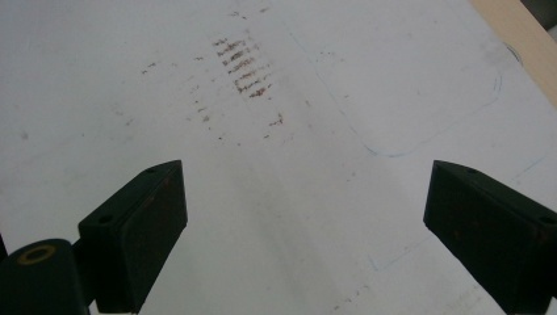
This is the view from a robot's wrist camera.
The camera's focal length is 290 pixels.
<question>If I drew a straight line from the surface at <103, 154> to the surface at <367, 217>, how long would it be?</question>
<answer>24.0 cm</answer>
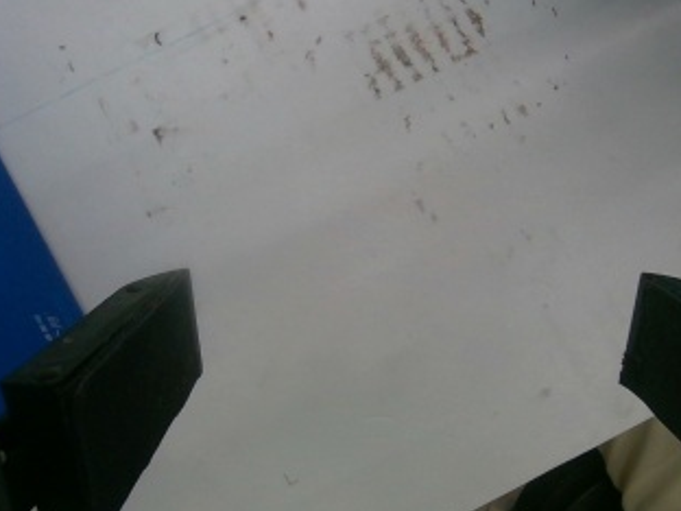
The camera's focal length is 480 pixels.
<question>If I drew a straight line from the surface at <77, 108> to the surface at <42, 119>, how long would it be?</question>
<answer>1.9 cm</answer>
